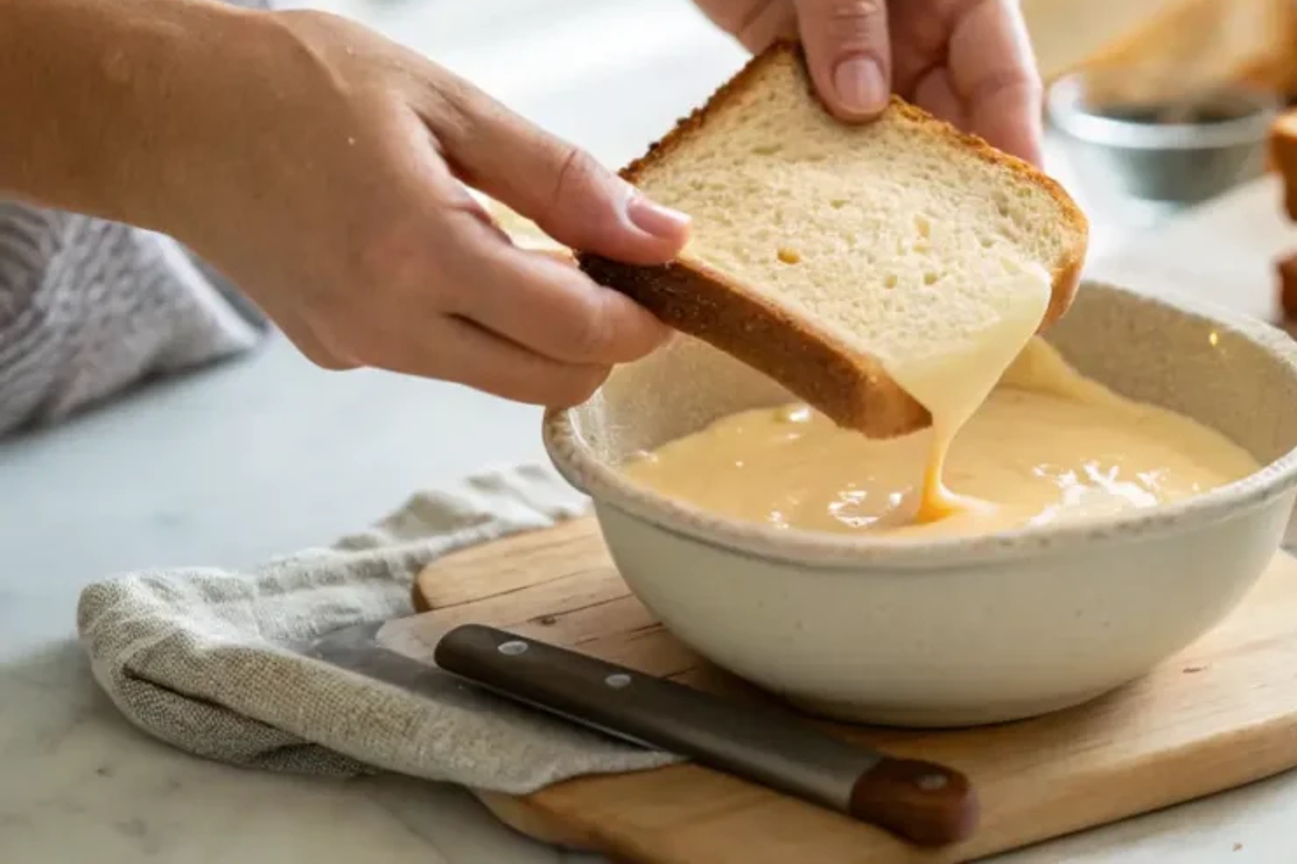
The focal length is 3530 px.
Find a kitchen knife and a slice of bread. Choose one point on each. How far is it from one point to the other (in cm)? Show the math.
Kitchen knife: at (679, 726), depth ≈ 84.7 cm
Slice of bread: at (838, 239), depth ≈ 90.1 cm
Difference in the image plane ≈ 12.3 cm
Depth difference = 90.1 − 84.7 = 5.4 cm
Total distance = √(difference in the image plane² + depth difference²) = √(12.3² + 5.4²) = 13.4 cm
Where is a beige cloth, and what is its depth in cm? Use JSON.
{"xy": [370, 724], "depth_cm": 85.9}
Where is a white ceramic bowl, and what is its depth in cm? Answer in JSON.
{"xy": [964, 584], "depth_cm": 81.4}
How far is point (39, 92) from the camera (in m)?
0.843
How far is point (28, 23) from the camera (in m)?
0.846
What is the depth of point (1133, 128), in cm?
124.6
